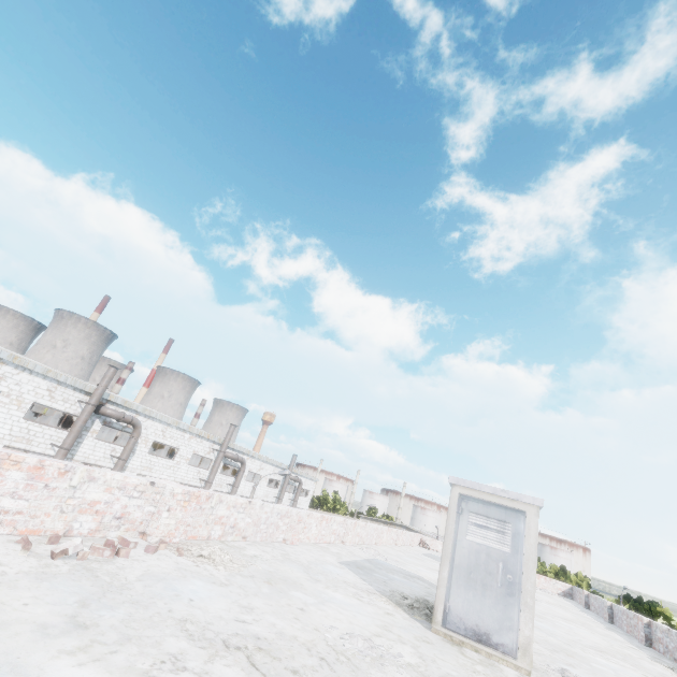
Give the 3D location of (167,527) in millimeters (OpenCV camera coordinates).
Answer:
(-2698, 2983, 5408)

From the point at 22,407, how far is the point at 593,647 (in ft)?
88.0

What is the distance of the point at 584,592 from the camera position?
63.8ft

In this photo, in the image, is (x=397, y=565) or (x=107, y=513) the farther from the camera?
(x=397, y=565)

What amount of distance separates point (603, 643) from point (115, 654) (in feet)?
42.7

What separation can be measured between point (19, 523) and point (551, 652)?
8.97 meters

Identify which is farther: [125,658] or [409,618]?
[409,618]

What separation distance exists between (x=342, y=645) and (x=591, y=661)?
6.68m

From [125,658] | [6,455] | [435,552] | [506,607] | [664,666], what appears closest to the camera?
[125,658]

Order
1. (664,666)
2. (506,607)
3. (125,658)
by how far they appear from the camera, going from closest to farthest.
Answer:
1. (125,658)
2. (506,607)
3. (664,666)

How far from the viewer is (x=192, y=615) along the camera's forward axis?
11.0ft

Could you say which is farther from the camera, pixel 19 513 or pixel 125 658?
pixel 19 513

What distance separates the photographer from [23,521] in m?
3.89

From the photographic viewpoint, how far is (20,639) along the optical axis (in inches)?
88.1

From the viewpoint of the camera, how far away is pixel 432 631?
5.34m

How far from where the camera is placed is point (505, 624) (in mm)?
5103

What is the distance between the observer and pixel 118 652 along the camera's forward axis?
7.97 feet

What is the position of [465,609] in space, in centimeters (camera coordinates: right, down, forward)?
(198, 422, 534)

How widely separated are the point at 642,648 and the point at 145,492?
618 inches

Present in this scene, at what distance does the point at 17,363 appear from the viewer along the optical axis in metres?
18.9

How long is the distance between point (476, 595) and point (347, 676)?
3183 mm

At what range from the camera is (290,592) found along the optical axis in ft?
16.5

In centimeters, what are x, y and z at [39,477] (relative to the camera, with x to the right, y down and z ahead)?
(-348, 163, 399)
